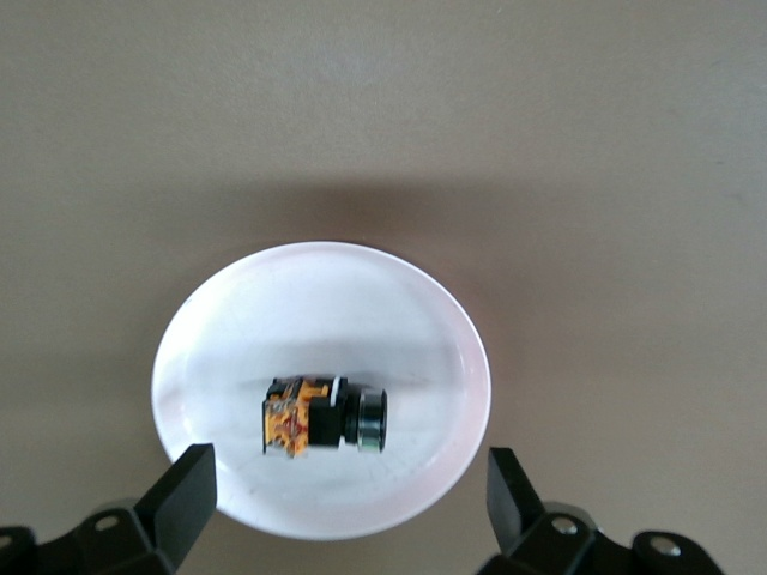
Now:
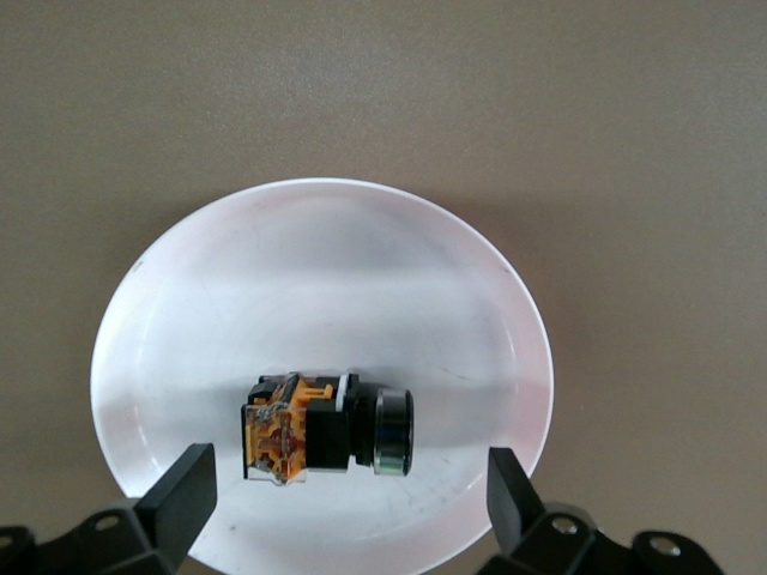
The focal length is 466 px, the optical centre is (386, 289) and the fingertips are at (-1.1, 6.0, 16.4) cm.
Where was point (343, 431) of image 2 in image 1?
[335, 420]
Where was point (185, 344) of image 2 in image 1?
[218, 354]
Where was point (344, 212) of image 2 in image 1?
[338, 262]
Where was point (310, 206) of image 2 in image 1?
[313, 256]
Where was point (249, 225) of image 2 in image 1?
[267, 270]
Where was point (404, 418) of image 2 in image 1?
[380, 411]
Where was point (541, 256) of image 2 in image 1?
[484, 292]
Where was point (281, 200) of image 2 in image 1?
[291, 253]
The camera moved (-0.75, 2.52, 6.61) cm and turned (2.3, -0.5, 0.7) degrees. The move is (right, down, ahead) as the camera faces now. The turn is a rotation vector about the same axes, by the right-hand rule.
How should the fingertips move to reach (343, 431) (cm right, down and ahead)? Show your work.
In image 1: (335, 420)
Lens distortion: small
Corrected for the turn = (335, 420) rotated by (-2.3, 0.5, -0.7) degrees = (340, 441)
Disparity in y = 441 − 431 = 10 px
Pixels from centre = 441 − 289 = 152 px
Depth = (focal length × move down − pixels from centre × move ahead) ÷ disparity = (466 × 2.52 − 152 × 6.61) ÷ 10 = (1174.32 − 1004.72) ÷ 10 = 169.6 ÷ 10 = 17.0 cm
Right of the camera = (x − centre x) × depth ÷ focal length = (343 − 386) × 17.0 ÷ 466 = -1.6 cm
Down from the camera = (y − centre y) × depth ÷ focal length = (431 − 289) × 17.0 ÷ 466 = 5.2 cm
From the fingertips = (right, down, depth) − fingertips = (-1.6, 5.2, 17.0) − (-1.1, 6.0, 16.4) = (-0.5, -0.8, 0.6) cm
Would the fingertips close on that exact spot? maybe
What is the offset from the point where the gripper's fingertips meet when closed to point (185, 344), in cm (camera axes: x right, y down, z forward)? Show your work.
In image 1: (218, 354)
Lens distortion: small
Corrected for the turn = (218, 354) rotated by (-2.3, 0.5, -0.7) degrees = (222, 375)
Disparity in x = 222 − 185 = 37 px
Pixels from centre = 222 − 386 = -164 px
Depth = (focal length × move right − pixels from centre × move ahead) ÷ disparity = (466 × (-0.75) − (-164) × 6.61) ÷ 37 = (-349.5 − (-1084.04)) ÷ 37 = 734.54 ÷ 37 = 19.9 cm
Right of the camera = (x − centre x) × depth ÷ focal length = (185 − 386) × 19.9 ÷ 466 = -8.6 cm
Down from the camera = (y − centre y) × depth ÷ focal length = (344 − 289) × 19.9 ÷ 466 = 2.3 cm
From the fingertips = (right, down, depth) − fingertips = (-8.6, 2.3, 19.9) − (-1.1, 6.0, 16.4) = (-7.5, -3.7, 3.5) cm
Would the fingertips close on that exact spot? no
